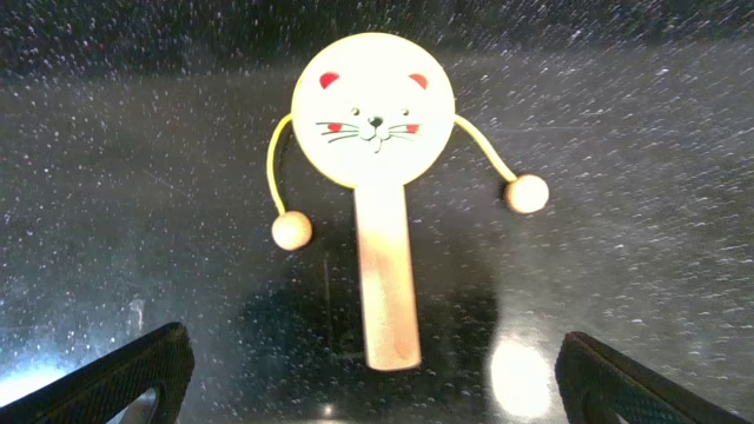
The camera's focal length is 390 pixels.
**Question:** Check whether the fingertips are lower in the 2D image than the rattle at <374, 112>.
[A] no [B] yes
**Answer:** B

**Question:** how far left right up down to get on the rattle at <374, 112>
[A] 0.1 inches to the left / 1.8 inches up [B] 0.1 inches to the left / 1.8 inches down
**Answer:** A

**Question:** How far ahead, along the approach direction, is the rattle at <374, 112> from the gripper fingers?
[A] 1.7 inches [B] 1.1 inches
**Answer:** A

